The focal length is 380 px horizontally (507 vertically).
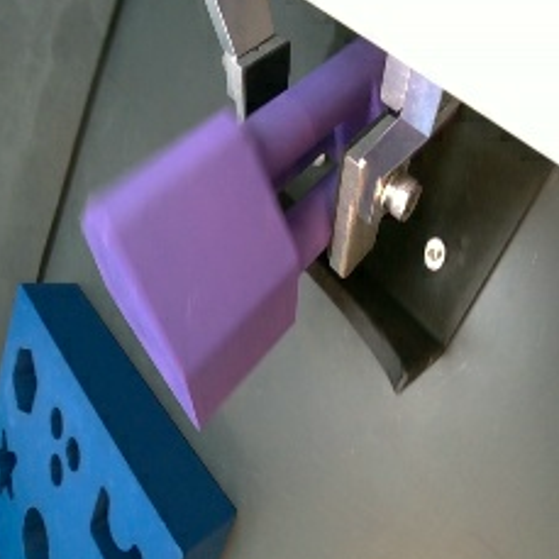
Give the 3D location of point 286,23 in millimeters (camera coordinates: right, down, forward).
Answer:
(5, -120, 238)

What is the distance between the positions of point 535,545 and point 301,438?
0.388 ft

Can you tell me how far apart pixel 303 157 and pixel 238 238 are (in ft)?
0.15

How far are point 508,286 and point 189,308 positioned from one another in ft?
0.48

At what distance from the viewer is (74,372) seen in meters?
0.28

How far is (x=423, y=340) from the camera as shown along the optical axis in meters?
0.17

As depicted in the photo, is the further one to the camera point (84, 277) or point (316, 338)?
point (84, 277)

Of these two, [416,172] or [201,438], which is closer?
[416,172]

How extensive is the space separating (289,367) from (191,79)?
0.17 metres

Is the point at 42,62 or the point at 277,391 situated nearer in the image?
the point at 277,391

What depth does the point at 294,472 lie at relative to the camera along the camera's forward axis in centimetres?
23.2

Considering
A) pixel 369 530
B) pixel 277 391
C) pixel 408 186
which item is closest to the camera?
pixel 408 186

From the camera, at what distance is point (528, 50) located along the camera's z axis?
0.06 m

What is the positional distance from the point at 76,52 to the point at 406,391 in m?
0.33

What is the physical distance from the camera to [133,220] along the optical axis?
0.10m

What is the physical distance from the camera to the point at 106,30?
32.5 cm

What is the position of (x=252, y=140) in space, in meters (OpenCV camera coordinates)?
(-0.008, -0.031, 0.115)

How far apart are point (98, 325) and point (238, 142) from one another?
270 millimetres

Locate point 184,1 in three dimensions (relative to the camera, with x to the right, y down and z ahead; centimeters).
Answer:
(-7.2, -15.8, 28.7)

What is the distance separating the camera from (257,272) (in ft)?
0.37

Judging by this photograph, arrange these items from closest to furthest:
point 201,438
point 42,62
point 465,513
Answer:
1. point 465,513
2. point 201,438
3. point 42,62

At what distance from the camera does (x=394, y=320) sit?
0.16 metres

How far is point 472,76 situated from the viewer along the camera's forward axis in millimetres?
67
